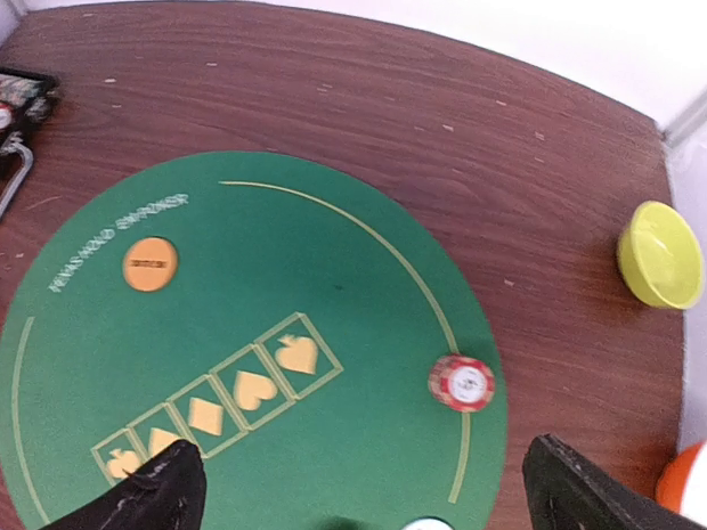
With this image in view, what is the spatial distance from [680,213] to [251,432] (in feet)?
1.969

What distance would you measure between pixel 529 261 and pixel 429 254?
0.099 metres

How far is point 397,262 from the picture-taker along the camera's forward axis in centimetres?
32.5

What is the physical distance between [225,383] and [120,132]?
0.291 m

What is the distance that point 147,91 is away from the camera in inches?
14.73

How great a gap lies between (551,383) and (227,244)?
309mm

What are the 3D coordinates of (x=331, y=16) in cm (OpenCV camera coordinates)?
(-3.0, -32.1, 43.0)

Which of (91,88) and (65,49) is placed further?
(65,49)

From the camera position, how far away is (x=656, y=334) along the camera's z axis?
0.321 meters

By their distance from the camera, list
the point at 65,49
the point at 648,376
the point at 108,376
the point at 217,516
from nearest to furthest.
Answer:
the point at 217,516 < the point at 108,376 < the point at 648,376 < the point at 65,49

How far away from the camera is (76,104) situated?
0.366 m

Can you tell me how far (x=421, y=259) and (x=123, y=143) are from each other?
0.329m

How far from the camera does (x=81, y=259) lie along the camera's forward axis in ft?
1.002

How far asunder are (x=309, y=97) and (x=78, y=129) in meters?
0.277

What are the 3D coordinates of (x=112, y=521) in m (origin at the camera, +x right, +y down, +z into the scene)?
(-0.047, 0.050, 0.054)

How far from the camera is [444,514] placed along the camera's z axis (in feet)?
0.855

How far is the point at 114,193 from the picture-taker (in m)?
0.329

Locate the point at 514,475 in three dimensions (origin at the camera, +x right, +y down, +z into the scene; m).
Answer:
(0.135, 0.178, 0.274)

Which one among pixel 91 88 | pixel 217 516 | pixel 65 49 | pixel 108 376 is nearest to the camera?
pixel 217 516

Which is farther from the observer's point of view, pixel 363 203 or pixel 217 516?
pixel 363 203

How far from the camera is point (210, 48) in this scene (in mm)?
400

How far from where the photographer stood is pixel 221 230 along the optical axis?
0.324 m

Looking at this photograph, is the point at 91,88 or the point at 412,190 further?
the point at 91,88
